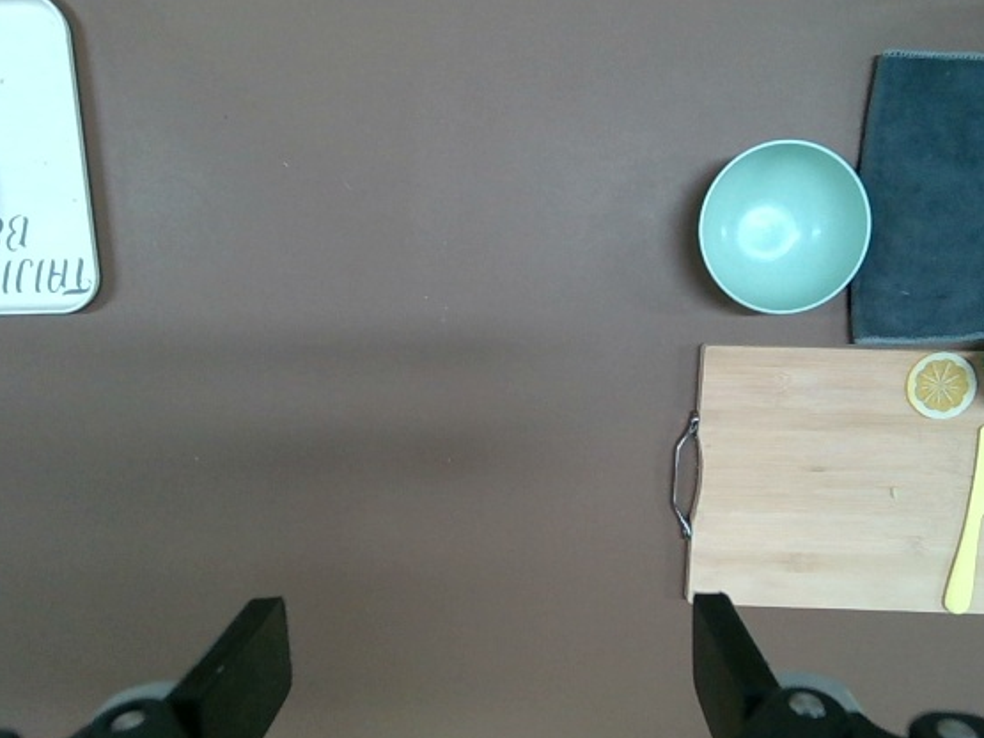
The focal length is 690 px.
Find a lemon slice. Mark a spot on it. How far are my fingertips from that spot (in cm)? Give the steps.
Where the fingertips would meet: pixel (492, 605), depth ~ 16.4 cm
Lemon slice: pixel (942, 387), depth ~ 58.2 cm
Ahead = object depth - fingertip depth = 58.2 - 16.4 = 41.8 cm
Right of the fingertips ~ 35.7 cm
Down from the fingertips ~ -3.3 cm
Distance = sqrt(ahead**2 + right**2 + down**2) = sqrt(41.8**2 + 35.7**2 + (-3.3)**2) = 55.1 cm
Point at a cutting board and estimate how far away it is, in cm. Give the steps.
Position in the image: (830, 502)
Edges: (878, 610), (887, 349)
Span in the image = sqrt((887 - 878)**2 + (610 - 349)**2) = 261 px
True span ~ 23.7 cm
Depth = focal length * true span / span in the image = 690 * 23.7 / 261 = 62.7 cm
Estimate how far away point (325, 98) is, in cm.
57.1
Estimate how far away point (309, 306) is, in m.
0.60
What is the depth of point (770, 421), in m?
0.59
